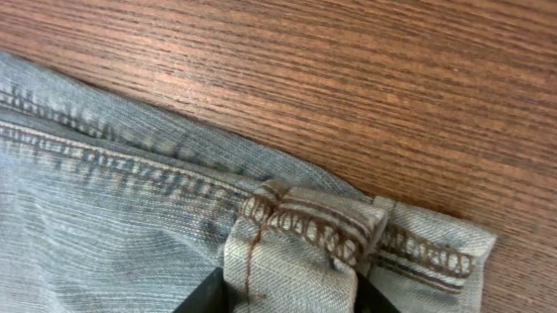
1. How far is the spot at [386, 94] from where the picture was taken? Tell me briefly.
From the viewpoint of this photo, the spot at [386, 94] is 10.3 centimetres away.
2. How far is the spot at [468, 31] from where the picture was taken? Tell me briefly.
From the viewpoint of this photo, the spot at [468, 31] is 9.6 centimetres away.
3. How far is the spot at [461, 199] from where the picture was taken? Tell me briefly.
From the viewpoint of this photo, the spot at [461, 199] is 9.7 centimetres away.
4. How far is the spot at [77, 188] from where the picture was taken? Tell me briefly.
From the viewpoint of this photo, the spot at [77, 188] is 12.8 centimetres away.
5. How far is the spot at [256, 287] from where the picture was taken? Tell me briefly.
From the viewpoint of this photo, the spot at [256, 287] is 8.1 centimetres away.
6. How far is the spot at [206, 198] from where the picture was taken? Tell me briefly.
From the viewpoint of this photo, the spot at [206, 198] is 11.4 centimetres away.
